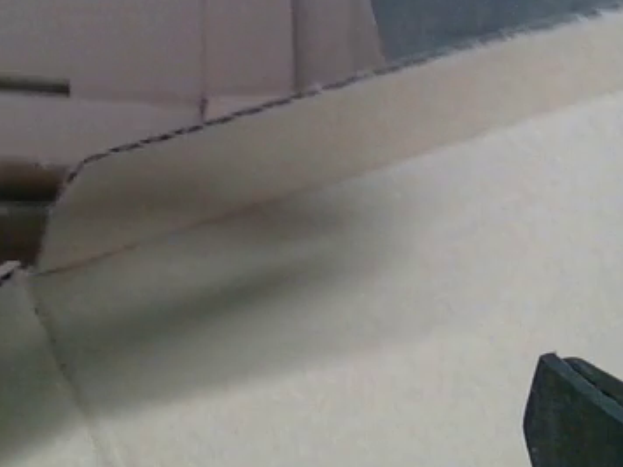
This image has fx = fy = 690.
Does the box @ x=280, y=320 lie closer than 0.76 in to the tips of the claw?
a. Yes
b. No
b
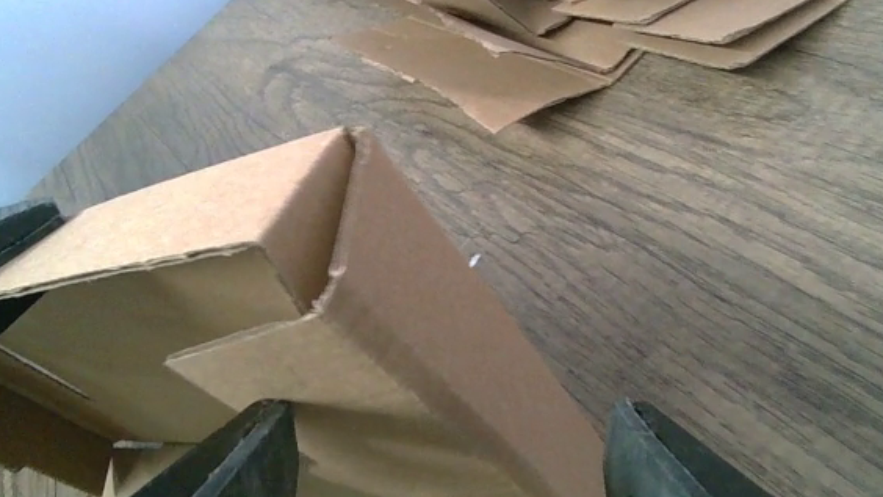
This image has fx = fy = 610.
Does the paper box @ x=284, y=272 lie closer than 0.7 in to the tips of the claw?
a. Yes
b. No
b
